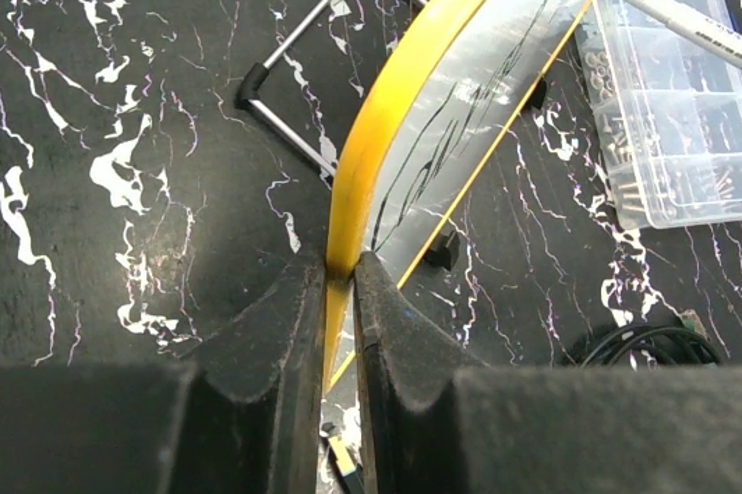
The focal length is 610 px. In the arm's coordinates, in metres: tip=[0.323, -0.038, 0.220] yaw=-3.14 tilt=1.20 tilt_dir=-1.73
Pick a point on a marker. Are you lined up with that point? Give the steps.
Marker: pixel (685, 20)
Where the gripper would land if lowered straight down: (204, 316)
Error right in the picture ~ 0.139 m
Error up in the picture ~ 0.099 m
Picture right, in the arm's axes = (cos(yaw), sin(yaw)) = (cos(-3.14), sin(-3.14)) = (-1.000, -0.002)
Picture up, in the arm's axes = (-sin(yaw), cos(yaw)) = (0.002, -1.000)
Move = error right * picture right + error up * picture up = 0.139 * (-1.000, -0.002) + 0.099 * (0.002, -1.000) = (-0.139, -0.099) m
Goal = tip + move = (0.323, -0.038) + (-0.139, -0.099) = (0.184, -0.137) m
Length of the move = sqrt((-0.139)**2 + (-0.099)**2) = 0.171 m
Lined up (within 0.02 m)? 0.171 >= 0.02, so no
